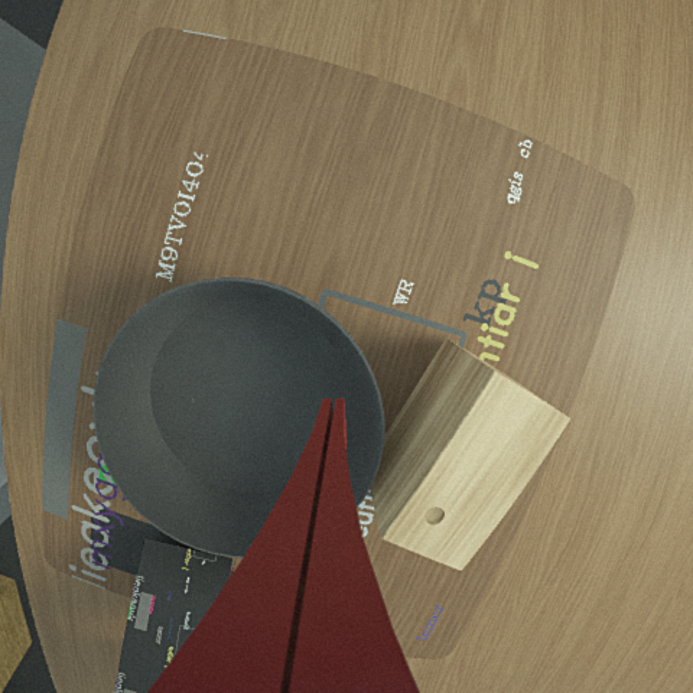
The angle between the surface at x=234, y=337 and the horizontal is 0°.
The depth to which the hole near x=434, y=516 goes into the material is 0.3 cm.
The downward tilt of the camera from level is 78°.
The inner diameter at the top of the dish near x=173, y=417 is 12.5 cm.
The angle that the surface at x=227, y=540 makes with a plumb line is 4°.
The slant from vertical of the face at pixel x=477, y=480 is 90°.
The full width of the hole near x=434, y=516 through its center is 0.8 cm.
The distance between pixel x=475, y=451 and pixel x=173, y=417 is 15.1 cm.
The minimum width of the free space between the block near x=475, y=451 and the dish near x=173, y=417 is 0.7 cm.
